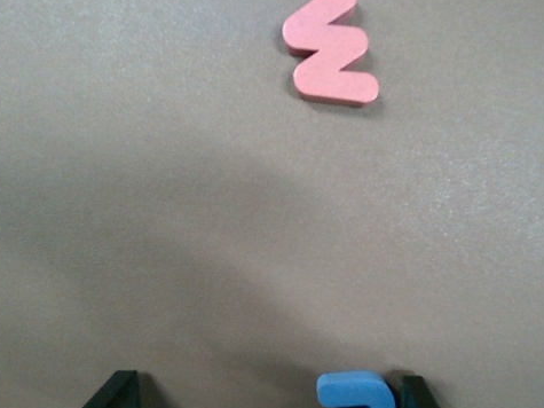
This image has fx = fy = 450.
camera to pixel (196, 41) distance pls
Its depth is about 14.1 cm.

What's the depth of pixel (115, 362) in this frame?
Pixel (115, 362) sits about 14.4 cm away.

What's the length of the vector from pixel (115, 362) to pixel (317, 345)?
Looks like 6.6 cm.

